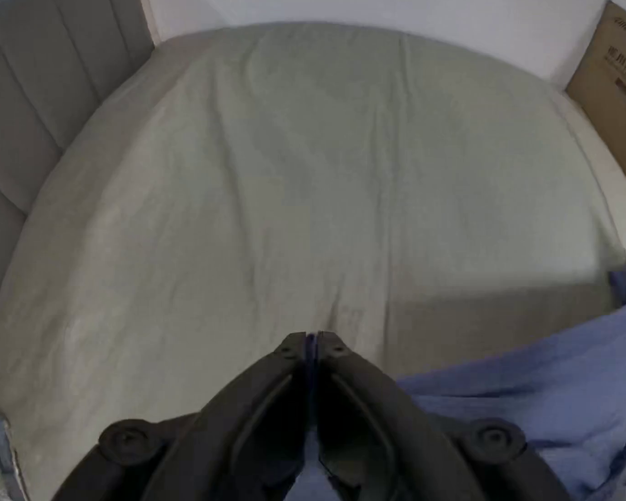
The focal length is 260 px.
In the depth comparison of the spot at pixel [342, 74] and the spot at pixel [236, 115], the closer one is the spot at pixel [236, 115].
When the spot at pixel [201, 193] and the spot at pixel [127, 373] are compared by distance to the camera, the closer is the spot at pixel [127, 373].
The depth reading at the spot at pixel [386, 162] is 0.297 m.
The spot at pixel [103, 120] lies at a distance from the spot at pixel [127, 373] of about 0.462 m.
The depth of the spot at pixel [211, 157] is 0.295 m.
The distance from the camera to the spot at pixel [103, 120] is 0.349 m.
